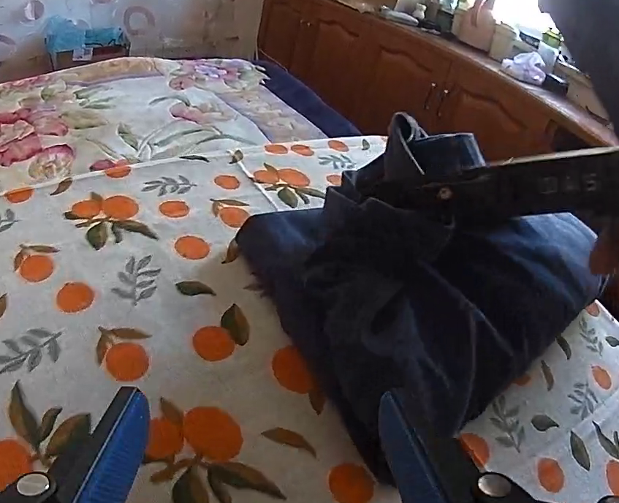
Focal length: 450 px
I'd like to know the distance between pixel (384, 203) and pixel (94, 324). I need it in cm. It's about 14.8 centimeters.
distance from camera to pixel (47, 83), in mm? 1005 millimeters or so.
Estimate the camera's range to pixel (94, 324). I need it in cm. 19.5 centimeters.
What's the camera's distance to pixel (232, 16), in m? Somewhere near 1.883 meters.
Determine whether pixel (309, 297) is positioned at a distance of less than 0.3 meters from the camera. Yes.
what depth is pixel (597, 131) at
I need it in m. Around 1.092 meters.
